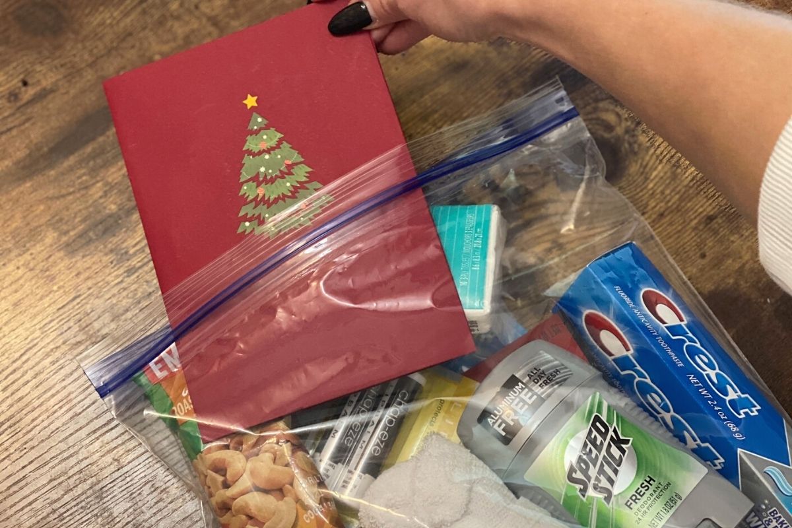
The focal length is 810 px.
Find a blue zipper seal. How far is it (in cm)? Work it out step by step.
Position in the image: (324, 233)
Opposite edges: (98, 388), (573, 107)
Size in pixels = √((573 − 98)² + (388 − 107)²) = 552 px
Real size ≈ 26.2 cm
Distance = focal length × real size / size in pixels = 810 × 26.2 / 552 = 38.4 cm
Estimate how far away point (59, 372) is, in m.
0.435
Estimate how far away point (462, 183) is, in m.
0.412
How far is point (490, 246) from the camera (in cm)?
39.4
